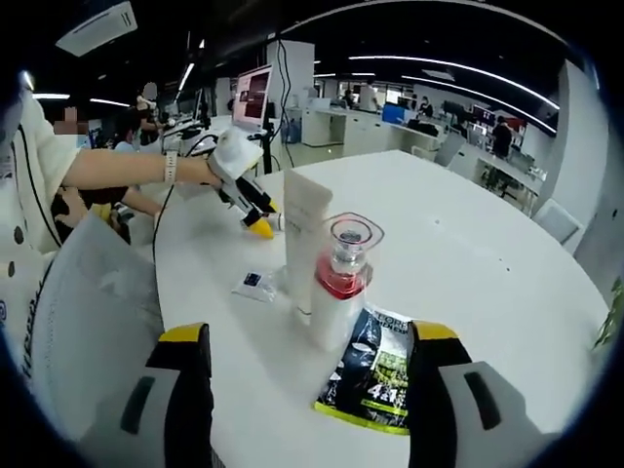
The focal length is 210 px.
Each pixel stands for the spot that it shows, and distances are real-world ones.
Q1. How distant is the point at (294, 141) from the point at (355, 139)?
A1. roughly 1381 mm

Q2. How far away does the point at (355, 139) sit from the point where this was shot?
A2. roughly 2674 mm

Q3. Which is the far one, the point at (414, 339) or the point at (325, 202)?
A3. the point at (325, 202)

Q4. The point at (414, 339) and the point at (381, 389): distance?
A4. roughly 158 mm

